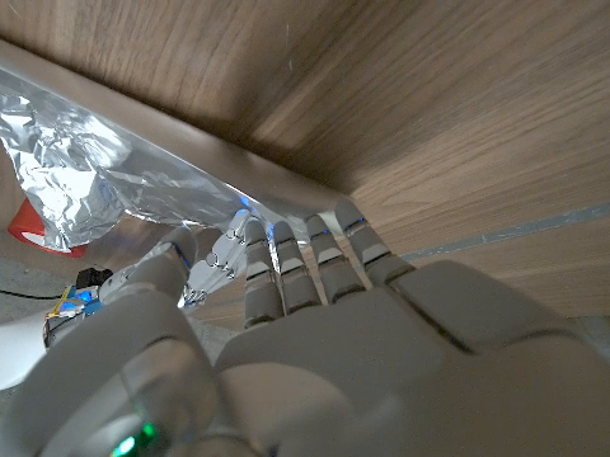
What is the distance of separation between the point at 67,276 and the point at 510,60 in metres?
0.886

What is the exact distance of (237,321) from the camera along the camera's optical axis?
0.810 meters

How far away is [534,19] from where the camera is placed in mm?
145

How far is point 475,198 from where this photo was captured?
0.252 metres

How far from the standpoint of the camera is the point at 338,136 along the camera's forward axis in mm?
207

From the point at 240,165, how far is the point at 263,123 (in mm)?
40

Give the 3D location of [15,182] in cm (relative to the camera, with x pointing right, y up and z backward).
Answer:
(-35.3, 5.3, -30.0)

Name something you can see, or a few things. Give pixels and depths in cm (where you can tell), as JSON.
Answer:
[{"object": "tape", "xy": [23, 229], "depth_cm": 31.4}, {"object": "foil", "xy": [69, 191]}]

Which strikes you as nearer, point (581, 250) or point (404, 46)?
point (404, 46)

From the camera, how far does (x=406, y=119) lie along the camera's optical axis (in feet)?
0.634

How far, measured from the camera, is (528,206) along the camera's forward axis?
0.254 m

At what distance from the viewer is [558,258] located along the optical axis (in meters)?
0.314

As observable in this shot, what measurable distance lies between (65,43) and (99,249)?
0.391m

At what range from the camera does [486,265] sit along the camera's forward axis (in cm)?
34.4

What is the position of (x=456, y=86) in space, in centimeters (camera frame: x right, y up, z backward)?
(8.2, 7.2, -17.3)

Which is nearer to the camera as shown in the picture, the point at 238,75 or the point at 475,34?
the point at 475,34

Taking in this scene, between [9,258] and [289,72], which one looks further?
[9,258]

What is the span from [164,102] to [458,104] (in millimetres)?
189
